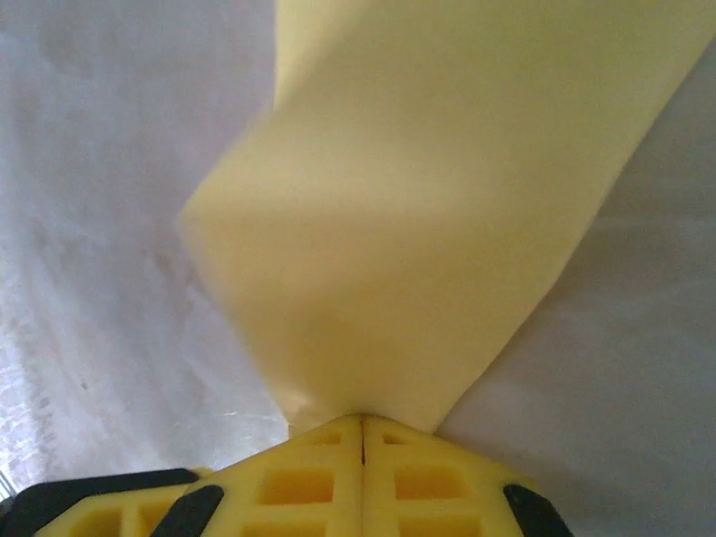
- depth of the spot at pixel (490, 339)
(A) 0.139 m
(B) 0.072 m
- (B)
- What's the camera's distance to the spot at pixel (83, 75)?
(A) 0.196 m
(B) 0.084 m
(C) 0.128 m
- (C)
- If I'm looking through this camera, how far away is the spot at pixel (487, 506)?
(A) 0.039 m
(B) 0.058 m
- (B)
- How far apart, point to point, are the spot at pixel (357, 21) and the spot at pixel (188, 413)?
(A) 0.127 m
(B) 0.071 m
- (A)
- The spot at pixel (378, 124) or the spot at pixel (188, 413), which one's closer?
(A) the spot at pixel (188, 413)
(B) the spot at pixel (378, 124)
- (B)
